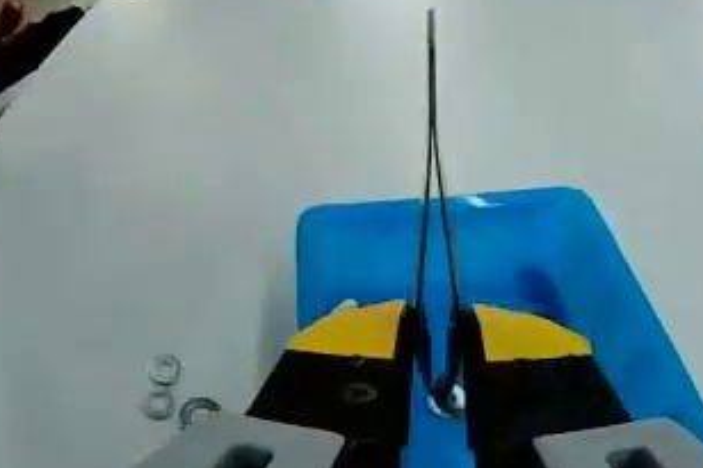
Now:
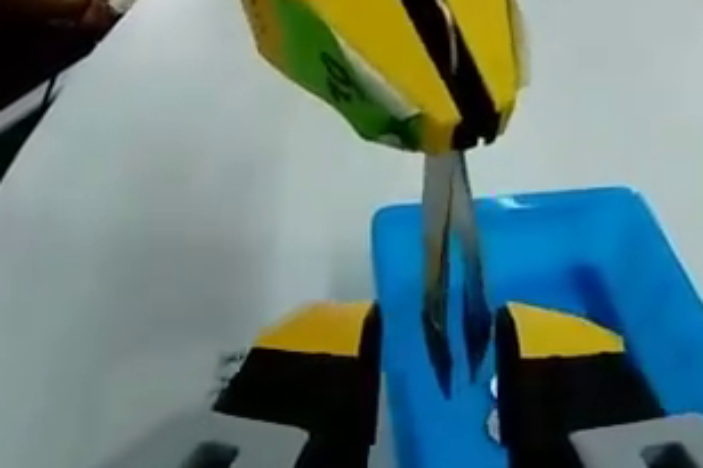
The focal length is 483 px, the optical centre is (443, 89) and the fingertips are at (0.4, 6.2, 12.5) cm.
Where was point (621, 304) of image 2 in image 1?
[571, 307]
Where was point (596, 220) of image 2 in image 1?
[543, 221]
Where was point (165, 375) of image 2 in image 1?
[106, 377]
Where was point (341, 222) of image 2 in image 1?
[277, 221]
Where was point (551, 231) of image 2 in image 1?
[495, 232]
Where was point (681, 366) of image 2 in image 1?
[634, 371]
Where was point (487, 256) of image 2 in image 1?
[429, 258]
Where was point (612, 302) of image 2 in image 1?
[563, 305]
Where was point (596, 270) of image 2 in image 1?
[544, 272]
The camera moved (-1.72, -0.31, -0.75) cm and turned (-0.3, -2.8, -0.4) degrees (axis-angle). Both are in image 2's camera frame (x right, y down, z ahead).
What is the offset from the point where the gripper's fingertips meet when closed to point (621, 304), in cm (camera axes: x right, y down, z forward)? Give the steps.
Match in image 1: (571, 307)
Lens distortion: too large to triangulate
Estimated depth ~ 19.9 cm
Right of the camera ~ 8.3 cm
Down from the camera ~ 10.1 cm
Offset = (right, down, depth) - fingertips = (8.3, 10.1, 19.9) - (0.4, 6.2, 12.5) = (7.9, 3.9, 7.4) cm
If I closed now, would that point be between the fingertips? no
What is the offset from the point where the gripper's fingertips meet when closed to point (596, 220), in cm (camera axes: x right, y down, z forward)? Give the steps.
Match in image 1: (543, 221)
Lens distortion: too large to triangulate
Estimated depth ~ 21.0 cm
Right of the camera ~ 7.1 cm
Down from the camera ~ 6.1 cm
Offset = (right, down, depth) - fingertips = (7.1, 6.1, 21.0) - (0.4, 6.2, 12.5) = (6.7, -0.1, 8.5) cm
If I closed now, would that point be between the fingertips? no
